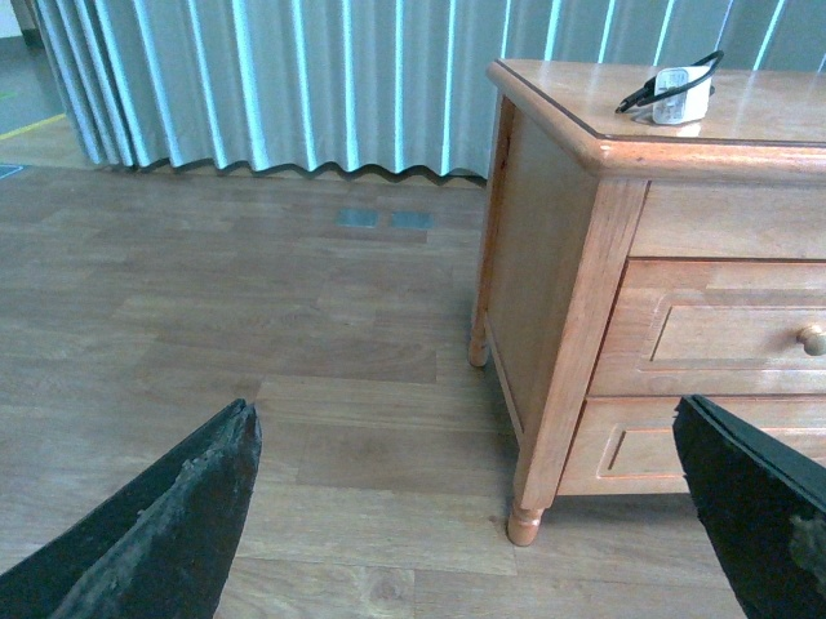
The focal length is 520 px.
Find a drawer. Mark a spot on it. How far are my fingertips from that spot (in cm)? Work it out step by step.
Where the fingertips would meet: at (464, 410), depth ≈ 10.2 cm
Drawer: at (695, 328), depth ≈ 46.3 cm
Forward = object depth - fingertip depth = 46.3 - 10.2 = 36.1 cm
Right of the fingertips ≈ 24.5 cm
Down from the fingertips ≈ -0.8 cm
Distance = √(forward² + right² + down²) = √(36.1² + 24.5² + (-0.8)²) = 43.6 cm
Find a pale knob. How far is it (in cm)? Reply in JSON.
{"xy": [813, 335], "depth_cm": 46.2}
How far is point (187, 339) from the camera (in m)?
1.048
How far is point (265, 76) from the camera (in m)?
1.771
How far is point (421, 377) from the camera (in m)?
0.961
